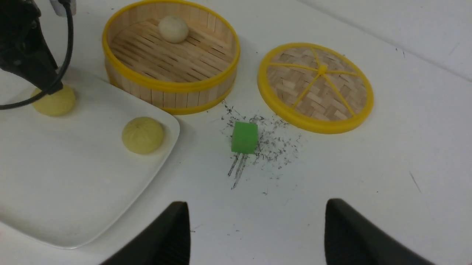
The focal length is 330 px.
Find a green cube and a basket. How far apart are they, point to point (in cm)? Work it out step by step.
Green cube: pixel (245, 136), depth: about 49.7 cm
Basket: pixel (179, 76), depth: about 55.8 cm
Offset across the image: about 14.9 cm
Depth offset = 55.8 - 49.7 = 6.1 cm
Distance = sqrt(offset across the image^2 + depth offset^2) = sqrt(14.9^2 + 6.1^2) = 16.1 cm
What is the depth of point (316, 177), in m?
0.51
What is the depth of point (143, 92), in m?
0.51
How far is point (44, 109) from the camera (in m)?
0.47
